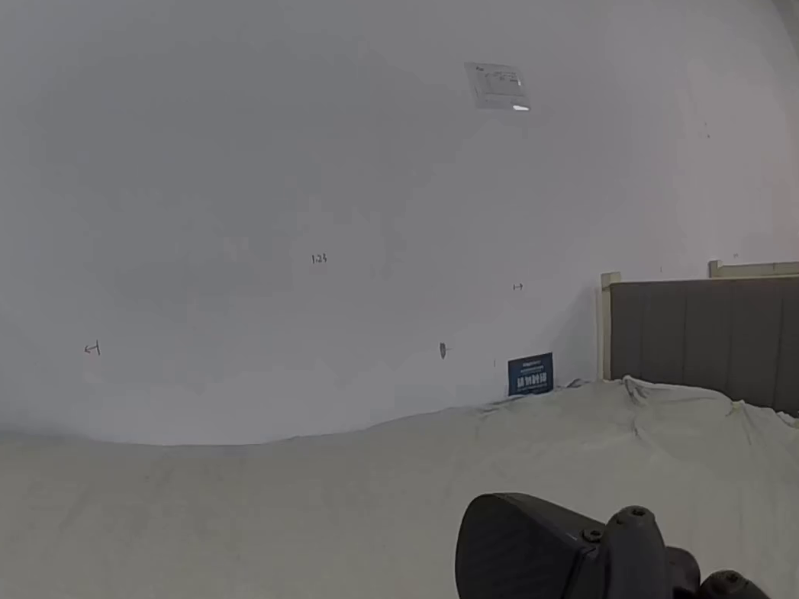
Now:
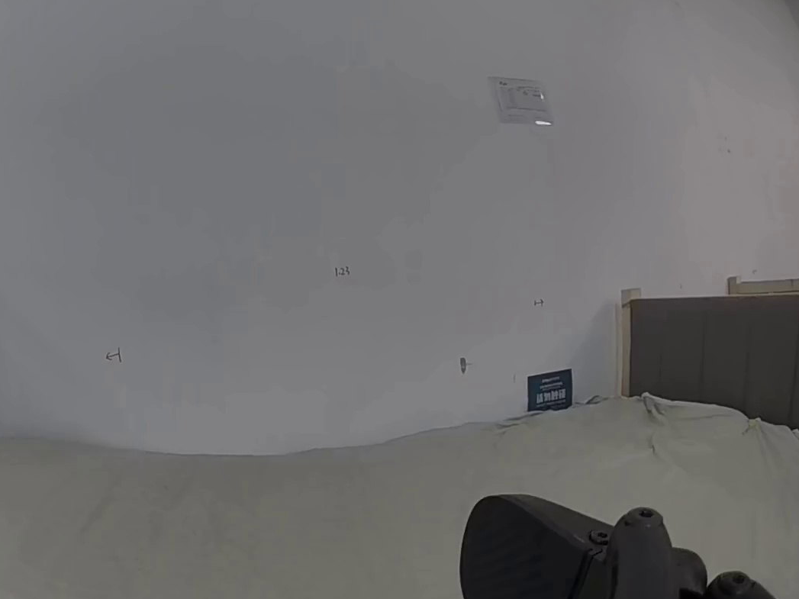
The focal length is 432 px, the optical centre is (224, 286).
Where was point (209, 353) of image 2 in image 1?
[187, 343]
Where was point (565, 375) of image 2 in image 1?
[546, 359]
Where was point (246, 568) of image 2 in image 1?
[228, 559]
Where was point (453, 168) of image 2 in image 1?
[430, 153]
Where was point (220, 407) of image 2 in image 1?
[200, 397]
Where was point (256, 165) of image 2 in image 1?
[231, 154]
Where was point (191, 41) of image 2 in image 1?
[165, 30]
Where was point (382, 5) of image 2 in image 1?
out of view
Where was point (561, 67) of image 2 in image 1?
[538, 53]
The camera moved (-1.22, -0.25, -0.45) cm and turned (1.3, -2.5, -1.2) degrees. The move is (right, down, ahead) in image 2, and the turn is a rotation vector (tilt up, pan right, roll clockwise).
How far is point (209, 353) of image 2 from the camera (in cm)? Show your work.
In image 1: (187, 343)
Lens distortion: small
Without the rotation = (187, 343) rotated by (-1.3, 2.5, 1.2) degrees = (205, 352)
Parallax in x = 205 - 209 = -4 px, too small to triangulate
Depth by eye ≈ 116.7 cm
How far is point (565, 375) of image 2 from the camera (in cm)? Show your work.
In image 1: (546, 359)
Lens distortion: too large to triangulate
Depth by eye ≈ 104.6 cm
